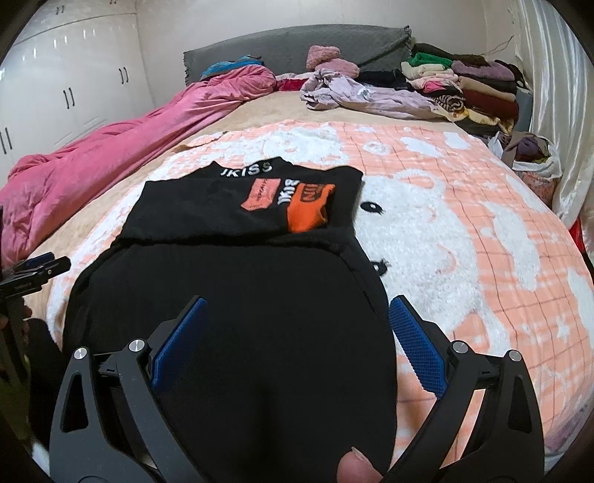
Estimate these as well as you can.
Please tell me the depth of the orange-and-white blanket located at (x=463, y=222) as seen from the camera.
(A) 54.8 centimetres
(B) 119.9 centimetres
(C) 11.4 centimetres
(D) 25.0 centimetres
(D)
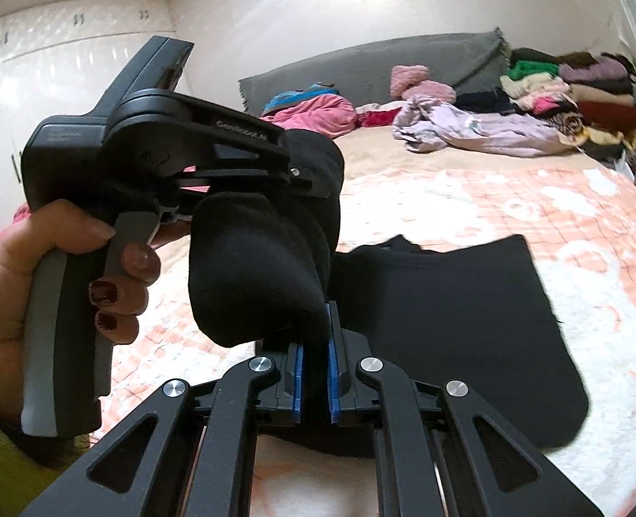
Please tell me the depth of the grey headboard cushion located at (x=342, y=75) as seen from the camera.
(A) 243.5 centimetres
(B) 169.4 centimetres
(B)
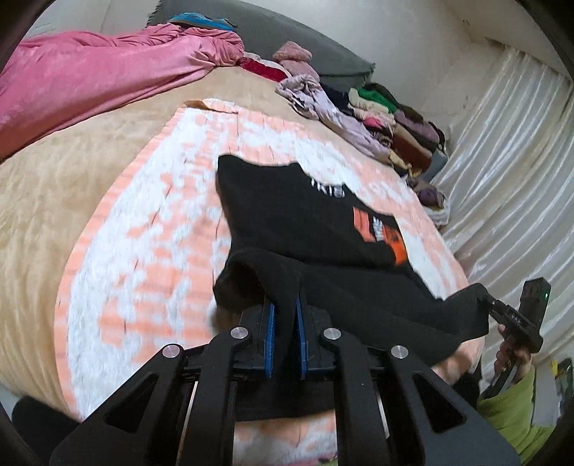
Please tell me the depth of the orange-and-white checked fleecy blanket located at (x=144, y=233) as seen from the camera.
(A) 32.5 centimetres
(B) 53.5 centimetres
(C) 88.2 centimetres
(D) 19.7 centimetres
(D)
